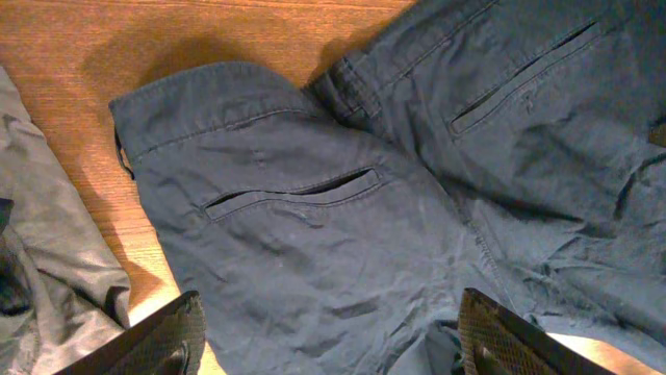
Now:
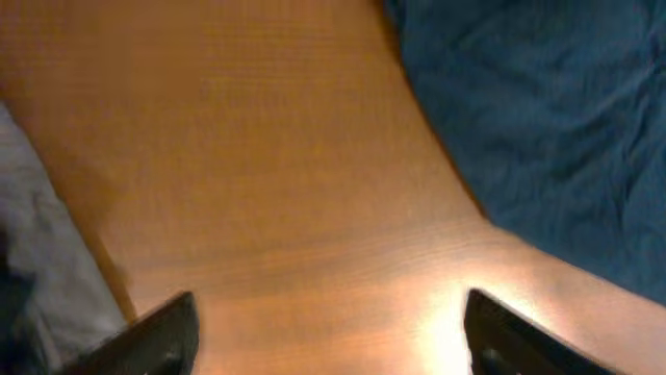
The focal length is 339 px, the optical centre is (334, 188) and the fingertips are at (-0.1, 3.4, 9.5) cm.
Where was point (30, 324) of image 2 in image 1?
[12, 249]
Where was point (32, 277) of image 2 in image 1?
[8, 200]
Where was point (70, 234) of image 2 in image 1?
[48, 160]
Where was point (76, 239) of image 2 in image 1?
[56, 167]
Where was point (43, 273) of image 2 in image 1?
[21, 200]
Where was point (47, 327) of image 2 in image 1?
[29, 257]
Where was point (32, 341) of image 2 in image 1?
[15, 270]
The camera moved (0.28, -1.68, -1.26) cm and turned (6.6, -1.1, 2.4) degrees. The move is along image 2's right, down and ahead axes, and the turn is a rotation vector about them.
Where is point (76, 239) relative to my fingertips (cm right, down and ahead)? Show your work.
In image 1: (56, 167)
Lens distortion: small
Without the rotation = (56, 167) rotated by (-6.6, 1.1, -2.4) degrees = (67, 217)
Parallax in y = 217 − 239 = -22 px
Pixels from centre = 217 − 188 = 29 px
Depth = (focal length × move down − pixels from centre × move ahead) ÷ parallax = (339 × (-1.68) − 29 × (-1.26)) ÷ (-22) = (-569.52 − (-36.54)) ÷ (-22) = -532.98 ÷ (-22) = 24.2 cm
Right of the camera ≈ -18.7 cm
Down from the camera ≈ 3.7 cm
From the fingertips = (right, down, depth) − fingertips = (-18.7, 3.7, 24.2) − (-0.1, 3.4, 9.5) = (-18.6, 0.3, 14.7) cm
Is that point where the fingertips would close? no
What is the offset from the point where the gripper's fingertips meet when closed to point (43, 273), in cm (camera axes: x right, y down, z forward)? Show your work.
In image 1: (21, 200)
Lens distortion: small
Without the rotation = (21, 200) rotated by (-6.6, 1.1, -2.4) degrees = (31, 252)
Parallax in y = 252 − 273 = -21 px
Pixels from centre = 252 − 188 = 64 px
Depth = (focal length × move down − pixels from centre × move ahead) ÷ parallax = (339 × (-1.68) − 64 × (-1.26)) ÷ (-21) = (-569.52 − (-80.64)) ÷ (-21) = -488.88 ÷ (-21) = 23.3 cm
Right of the camera ≈ -20.3 cm
Down from the camera ≈ 5.9 cm
From the fingertips = (right, down, depth) − fingertips = (-20.3, 5.9, 23.3) − (-0.1, 3.4, 9.5) = (-20.2, 2.5, 13.8) cm
Is that point where the fingertips would close? no
